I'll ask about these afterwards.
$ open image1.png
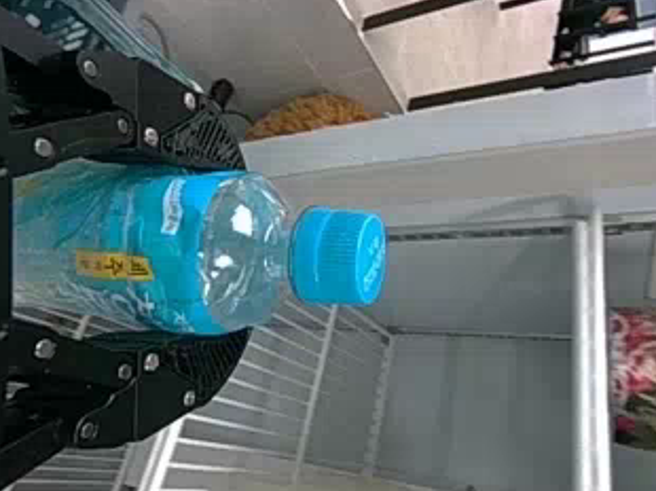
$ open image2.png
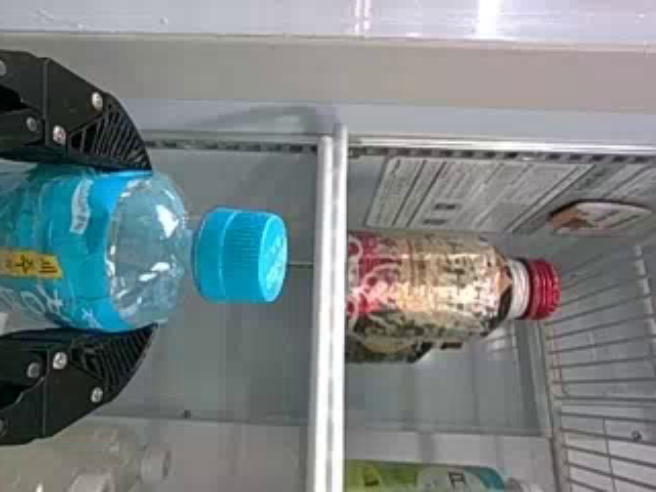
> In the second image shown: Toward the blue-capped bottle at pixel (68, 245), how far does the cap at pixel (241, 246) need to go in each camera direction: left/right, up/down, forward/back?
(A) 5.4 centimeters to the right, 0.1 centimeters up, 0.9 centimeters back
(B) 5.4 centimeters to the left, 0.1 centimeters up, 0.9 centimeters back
B
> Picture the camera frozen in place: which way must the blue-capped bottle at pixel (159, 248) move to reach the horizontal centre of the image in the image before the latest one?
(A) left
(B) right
B
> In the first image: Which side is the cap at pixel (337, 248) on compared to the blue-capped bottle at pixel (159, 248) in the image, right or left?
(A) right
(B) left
A
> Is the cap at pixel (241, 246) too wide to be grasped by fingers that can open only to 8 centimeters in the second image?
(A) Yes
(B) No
B
